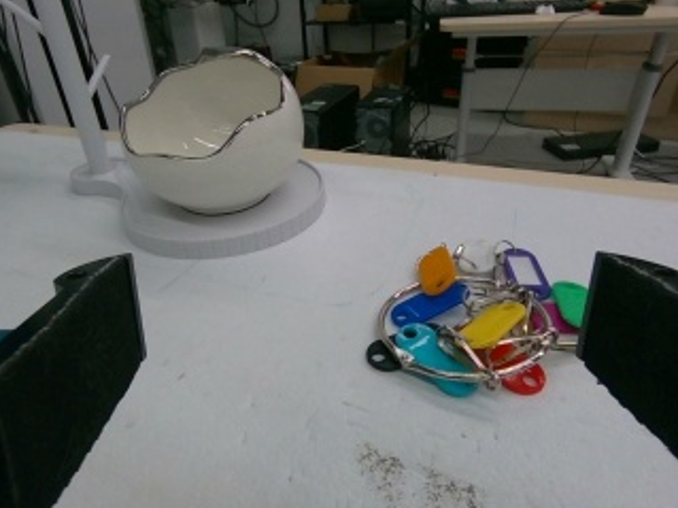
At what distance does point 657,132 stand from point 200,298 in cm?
252.7

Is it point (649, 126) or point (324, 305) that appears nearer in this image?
point (324, 305)

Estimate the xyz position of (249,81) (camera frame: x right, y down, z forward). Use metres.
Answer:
(-0.070, -0.135, 0.357)

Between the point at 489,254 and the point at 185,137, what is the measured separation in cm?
25.4

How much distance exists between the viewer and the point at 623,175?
177.0 centimetres

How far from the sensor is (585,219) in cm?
34.5

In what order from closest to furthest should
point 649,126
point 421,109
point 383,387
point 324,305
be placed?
point 383,387
point 324,305
point 649,126
point 421,109

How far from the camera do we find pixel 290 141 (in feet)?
1.056

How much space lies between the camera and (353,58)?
280.2 cm

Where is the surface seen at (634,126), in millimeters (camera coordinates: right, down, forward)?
(1034, -448, 1678)

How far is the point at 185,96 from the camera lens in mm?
371

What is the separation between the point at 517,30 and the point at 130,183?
1214 millimetres

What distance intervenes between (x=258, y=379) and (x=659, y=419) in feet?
0.587

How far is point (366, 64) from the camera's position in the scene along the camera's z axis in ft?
8.876

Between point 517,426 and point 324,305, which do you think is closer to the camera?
point 517,426

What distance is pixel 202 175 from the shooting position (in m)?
0.297

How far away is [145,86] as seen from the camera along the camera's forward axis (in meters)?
2.253

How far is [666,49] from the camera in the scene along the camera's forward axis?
4.979 ft

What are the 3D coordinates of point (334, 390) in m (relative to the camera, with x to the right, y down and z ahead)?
(-0.002, 0.065, 0.221)

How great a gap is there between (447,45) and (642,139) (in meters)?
1.146

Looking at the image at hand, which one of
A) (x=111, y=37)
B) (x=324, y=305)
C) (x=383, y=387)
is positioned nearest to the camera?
(x=383, y=387)

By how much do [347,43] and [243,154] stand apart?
300.3cm

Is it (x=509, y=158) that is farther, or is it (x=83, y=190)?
(x=509, y=158)
